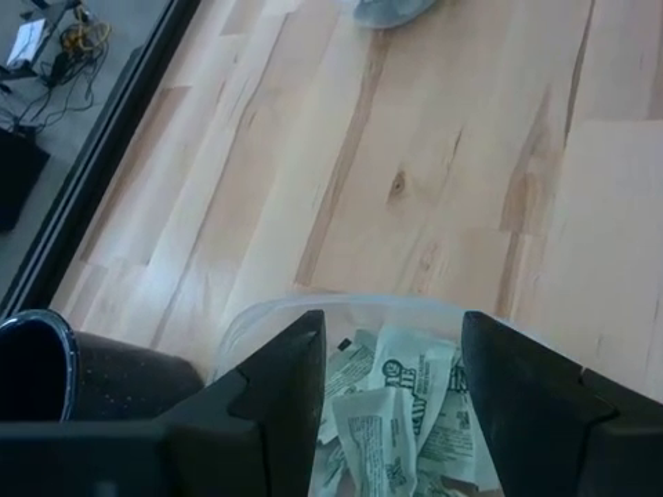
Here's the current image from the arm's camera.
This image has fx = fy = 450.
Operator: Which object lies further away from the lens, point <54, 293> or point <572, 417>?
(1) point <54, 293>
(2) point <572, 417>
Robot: 1
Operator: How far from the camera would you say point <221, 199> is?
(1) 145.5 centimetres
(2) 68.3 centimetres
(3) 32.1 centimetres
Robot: 3
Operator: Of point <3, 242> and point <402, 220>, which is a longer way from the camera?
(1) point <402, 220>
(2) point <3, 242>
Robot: 2
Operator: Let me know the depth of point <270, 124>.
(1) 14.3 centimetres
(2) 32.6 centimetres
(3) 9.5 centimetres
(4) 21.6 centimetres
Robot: 2
